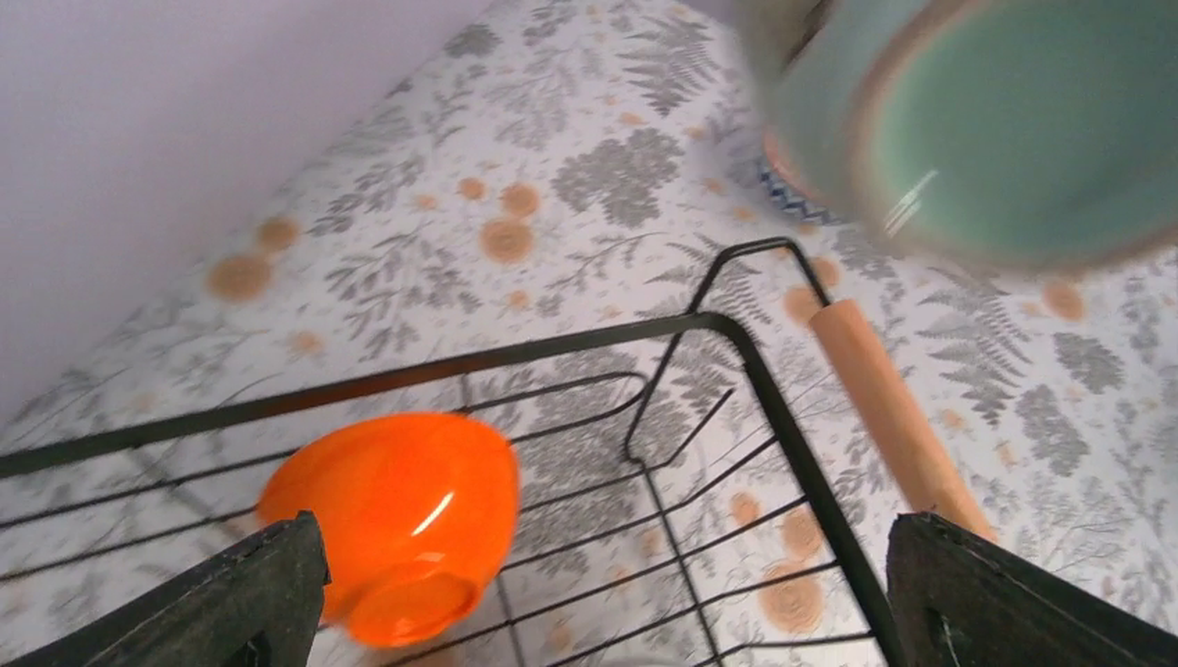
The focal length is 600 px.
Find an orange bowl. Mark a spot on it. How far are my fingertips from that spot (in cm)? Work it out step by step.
Where the fingertips would meet: at (603, 549), depth ≈ 9.5 cm
Orange bowl: at (406, 480), depth ≈ 23.9 cm
Ahead = object depth − fingertip depth = 23.9 − 9.5 = 14.4 cm
Right of the fingertips ≈ -7.6 cm
Down from the fingertips ≈ 2.5 cm
Straight-line distance = √(ahead² + right² + down²) = √(14.4² + (-7.6)² + 2.5²) = 16.5 cm
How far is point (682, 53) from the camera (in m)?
0.596
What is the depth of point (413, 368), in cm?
22.7
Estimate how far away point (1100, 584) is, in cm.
40.2
